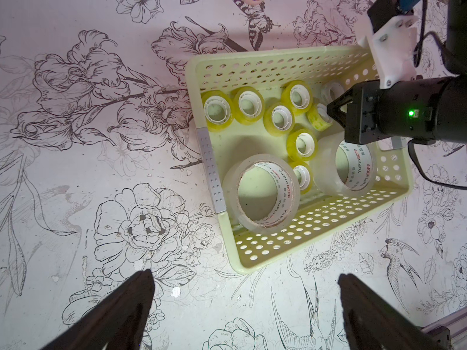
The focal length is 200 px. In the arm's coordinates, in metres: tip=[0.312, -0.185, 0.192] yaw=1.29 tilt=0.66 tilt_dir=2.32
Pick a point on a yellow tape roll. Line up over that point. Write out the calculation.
Yellow tape roll: pixel (218, 113)
Spot straight below the gripper: (196, 224)
Error right in the image ≈ 0.028 m
Error up in the image ≈ 0.140 m
Image right, in the arm's axes = (cos(yaw), sin(yaw)) = (cos(1.29), sin(1.29)) = (0.277, 0.961)
Image up, in the arm's axes = (-sin(yaw), cos(yaw)) = (-0.961, 0.277)
Move = error right × image right + error up × image up = 0.028 × (0.277, 0.961) + 0.140 × (-0.961, 0.277) = (-0.127, 0.066) m
Target = tip + move = (0.312, -0.185) + (-0.127, 0.066) = (0.185, -0.119) m
Length of the move = √((-0.127)² + 0.066²) = 0.143 m
Lined up before moving (within 0.02 m)? 0.143 ≥ 0.02, so no
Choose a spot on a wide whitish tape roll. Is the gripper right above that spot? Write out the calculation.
Wide whitish tape roll: pixel (343, 167)
Spot straight below the gripper: (196, 224)
Error right in the image ≈ 0.244 m
Error up in the image ≈ 0.077 m
Image right, in the arm's axes = (cos(yaw), sin(yaw)) = (cos(1.29), sin(1.29)) = (0.277, 0.961)
Image up, in the arm's axes = (-sin(yaw), cos(yaw)) = (-0.961, 0.277)
Move = error right × image right + error up × image up = 0.244 × (0.277, 0.961) + 0.077 × (-0.961, 0.277) = (-0.006, 0.256) m
Target = tip + move = (0.312, -0.185) + (-0.006, 0.256) = (0.306, 0.071) m
Length of the move = √((-0.006)² + 0.256²) = 0.256 m
Lined up (within 0.02 m)? 0.256 ≥ 0.02, so no
